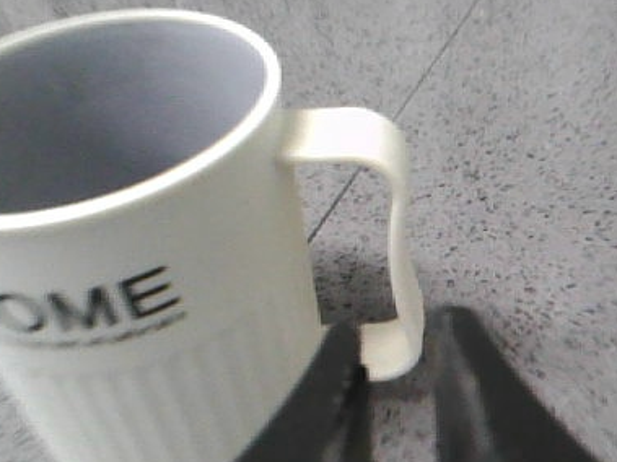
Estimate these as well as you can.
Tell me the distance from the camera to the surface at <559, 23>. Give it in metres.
Estimated at 0.362 meters.

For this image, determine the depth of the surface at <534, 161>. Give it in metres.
Somewhere near 0.286 meters.

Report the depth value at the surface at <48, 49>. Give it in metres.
The surface at <48, 49> sits about 0.198 meters away.

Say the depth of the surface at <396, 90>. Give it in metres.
Estimated at 0.339 meters.

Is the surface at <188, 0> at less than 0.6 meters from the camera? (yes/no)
Yes

